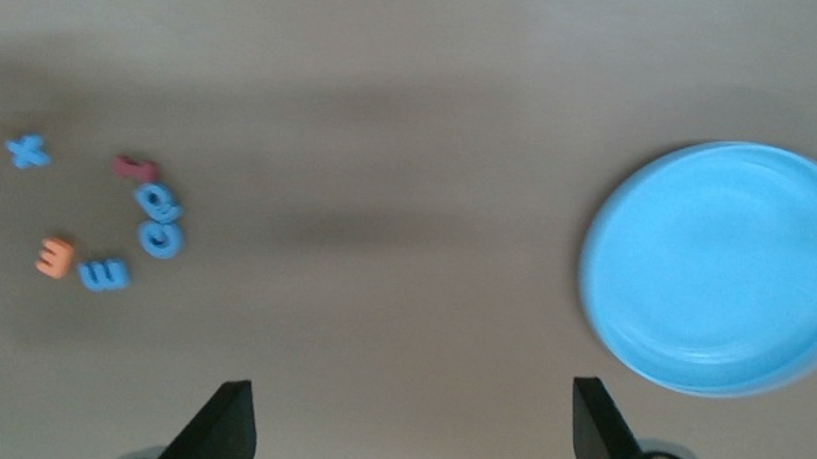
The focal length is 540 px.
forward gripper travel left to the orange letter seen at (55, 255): 291 mm
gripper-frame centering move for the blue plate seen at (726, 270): Right: 223 mm, then down: 28 mm
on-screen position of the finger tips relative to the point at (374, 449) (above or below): Above
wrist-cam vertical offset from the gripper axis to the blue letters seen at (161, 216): Up: 9 mm
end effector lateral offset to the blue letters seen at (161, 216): Left: 218 mm
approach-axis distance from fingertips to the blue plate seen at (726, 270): 240 mm
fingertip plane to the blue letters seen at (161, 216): 276 mm
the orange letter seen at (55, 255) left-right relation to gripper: Left
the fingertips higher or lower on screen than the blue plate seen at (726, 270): Lower
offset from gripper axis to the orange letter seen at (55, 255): Left: 318 mm, then down: 27 mm
